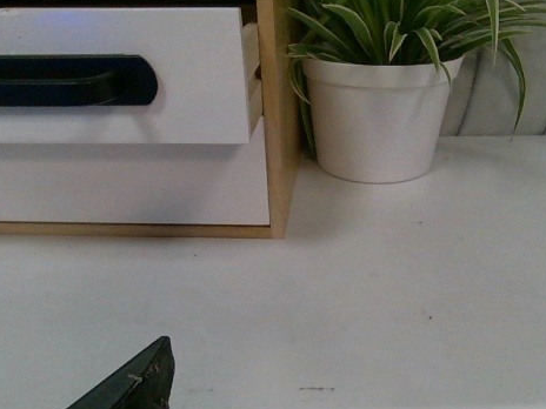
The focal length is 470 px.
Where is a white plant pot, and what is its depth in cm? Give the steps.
Location: (378, 114)
Opposite edges: (314, 120), (441, 124)
Size in the image = √((441 − 314)² + (124 − 120)²) = 127 px
Actual size ≈ 14.2 cm
Depth = focal length × actual size / size in the image = 470 × 14.2 / 127 = 52.6 cm
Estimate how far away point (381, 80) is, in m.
0.46
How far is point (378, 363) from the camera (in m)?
0.30
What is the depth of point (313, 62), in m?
0.48
